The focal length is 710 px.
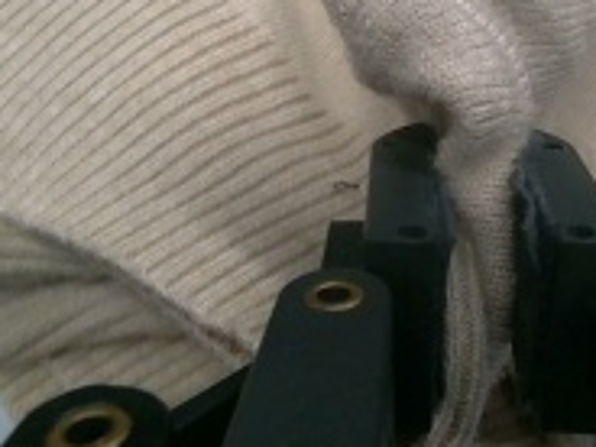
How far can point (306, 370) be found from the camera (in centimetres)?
6.4

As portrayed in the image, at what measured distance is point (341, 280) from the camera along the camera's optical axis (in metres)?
0.076

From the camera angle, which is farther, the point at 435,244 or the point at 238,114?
the point at 238,114

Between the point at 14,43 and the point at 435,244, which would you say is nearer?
the point at 435,244

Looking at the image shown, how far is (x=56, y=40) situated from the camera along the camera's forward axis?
127 millimetres

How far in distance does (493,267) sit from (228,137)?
48mm

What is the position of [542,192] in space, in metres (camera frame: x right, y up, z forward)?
(0.031, 0.004, 0.085)

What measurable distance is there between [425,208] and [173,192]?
0.145 ft

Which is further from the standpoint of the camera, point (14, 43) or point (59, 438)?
point (14, 43)

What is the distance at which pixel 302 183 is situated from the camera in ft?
0.380

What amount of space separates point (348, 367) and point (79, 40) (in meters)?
0.088

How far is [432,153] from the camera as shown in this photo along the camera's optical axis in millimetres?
98

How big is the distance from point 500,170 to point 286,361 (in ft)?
0.148

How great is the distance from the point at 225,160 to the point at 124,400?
0.055m

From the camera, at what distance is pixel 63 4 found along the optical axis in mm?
131

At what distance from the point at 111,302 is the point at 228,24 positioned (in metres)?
0.051

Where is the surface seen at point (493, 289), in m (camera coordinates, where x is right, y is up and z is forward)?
(0.026, -0.009, 0.092)

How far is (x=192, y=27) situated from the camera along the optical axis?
125 mm

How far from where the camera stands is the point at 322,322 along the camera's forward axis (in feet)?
0.230

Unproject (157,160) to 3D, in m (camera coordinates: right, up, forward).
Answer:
(-0.021, 0.010, 0.114)

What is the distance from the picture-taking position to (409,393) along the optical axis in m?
0.082
